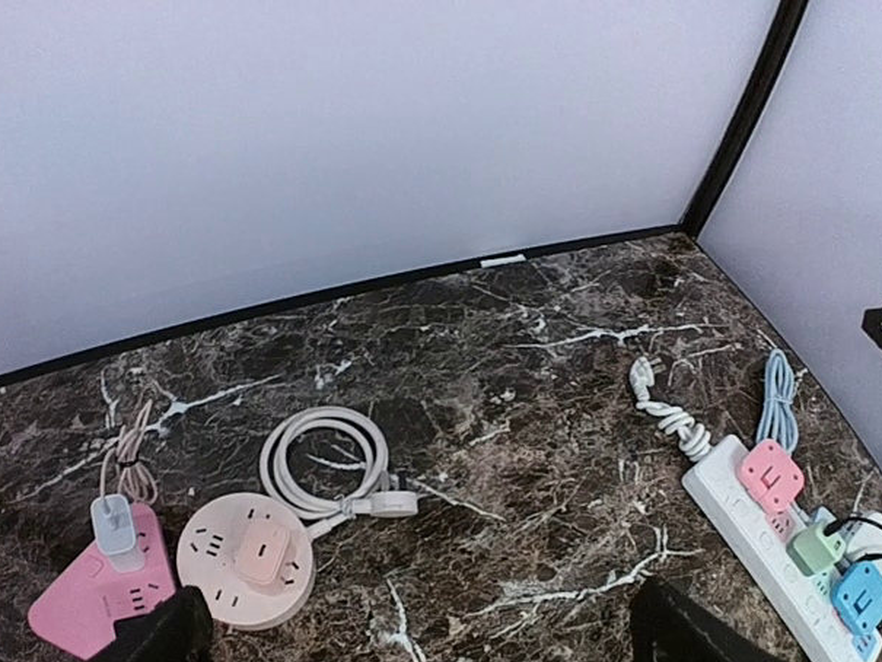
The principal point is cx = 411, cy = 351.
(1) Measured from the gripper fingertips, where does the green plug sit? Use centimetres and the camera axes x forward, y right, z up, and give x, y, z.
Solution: 22.8, 35.6, -12.3
